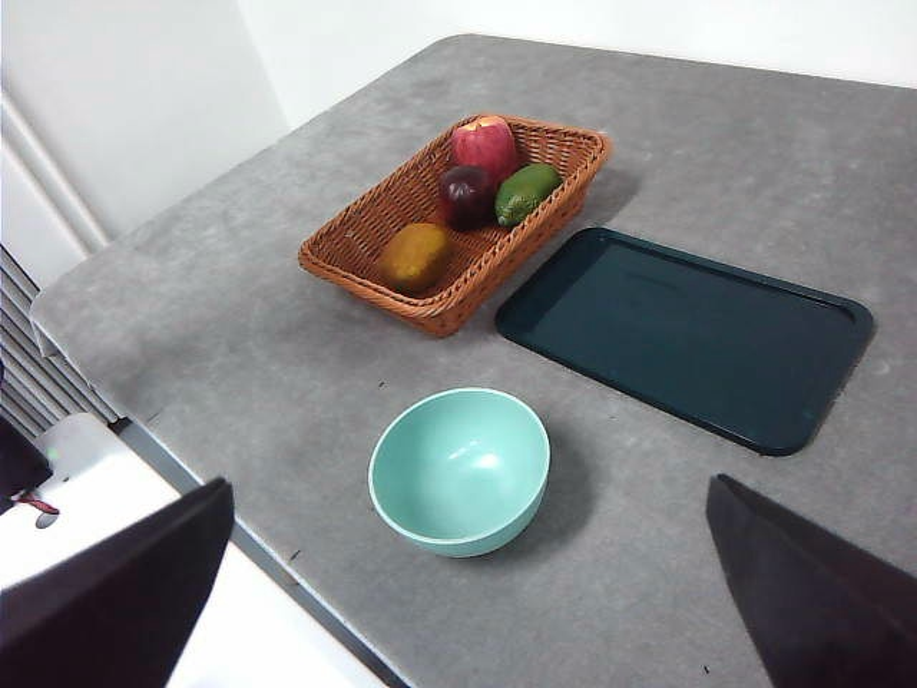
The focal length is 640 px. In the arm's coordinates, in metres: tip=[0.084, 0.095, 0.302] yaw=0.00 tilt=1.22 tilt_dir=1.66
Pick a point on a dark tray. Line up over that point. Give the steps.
Dark tray: pixel (684, 337)
Going straight down, the gripper lands: below the image
Error right in the image: about 0.109 m
Error up in the image: about 0.316 m
Image right, in the arm's axes = (cos(yaw), sin(yaw)) = (cos(0.00), sin(0.00)) = (1.000, 0.000)
Image up, in the arm's axes = (-sin(yaw), cos(yaw)) = (0.000, 1.000)
Move = error right * image right + error up * image up = 0.109 * (1.000, 0.000) + 0.316 * (0.000, 1.000) = (0.109, 0.316) m
New position = tip + move = (0.084, 0.095) + (0.109, 0.316) = (0.193, 0.411) m
Length of the move = sqrt(0.109^2 + 0.316^2) = 0.334 m
Lined up already (within 0.02 m)? 0.334 >= 0.02, so no
